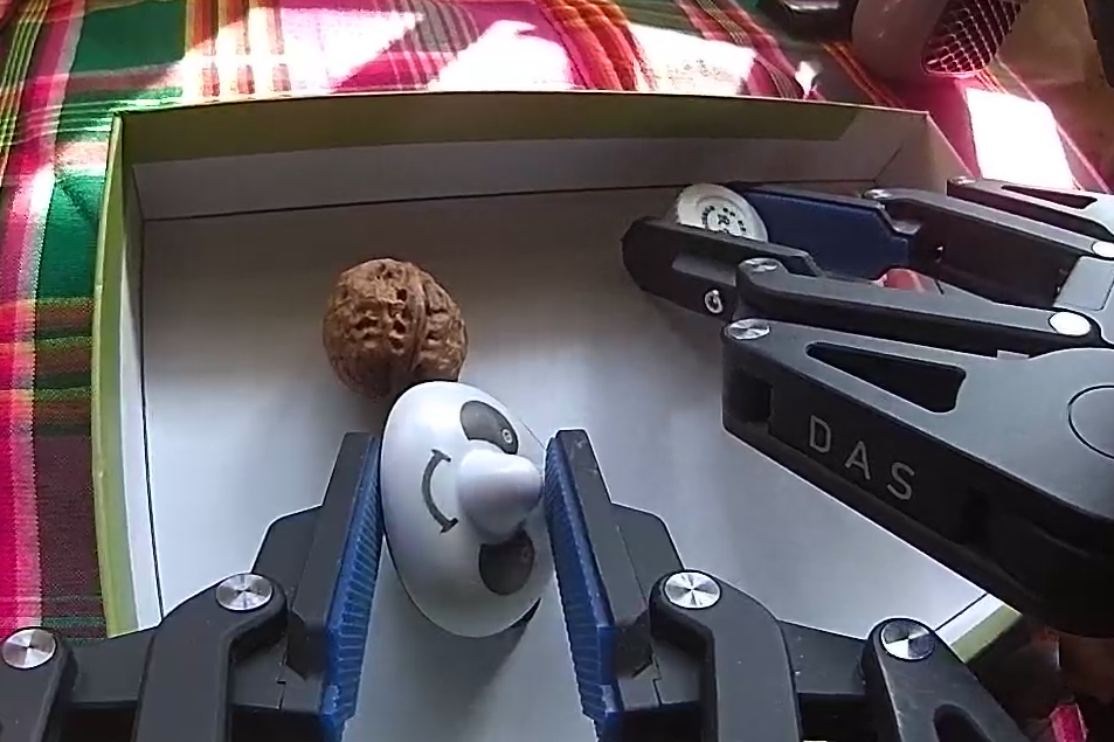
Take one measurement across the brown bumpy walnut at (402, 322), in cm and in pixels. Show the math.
True size ≈ 2.7 cm
Edges: (325, 350), (457, 303)
Size in pixels = √((457 - 325)² + (350 - 303)²) = 140 px
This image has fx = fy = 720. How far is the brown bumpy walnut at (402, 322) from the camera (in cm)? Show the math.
Depth = focal length × true size / size in pixels = 720 × 2.7 / 140 = 13.9 cm
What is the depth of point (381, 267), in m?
0.14
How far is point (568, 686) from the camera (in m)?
0.12
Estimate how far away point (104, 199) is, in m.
0.12
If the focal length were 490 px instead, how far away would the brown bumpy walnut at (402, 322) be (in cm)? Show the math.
Depth = focal length × true size / size in pixels = 490 × 2.7 / 140 = 9.4 cm
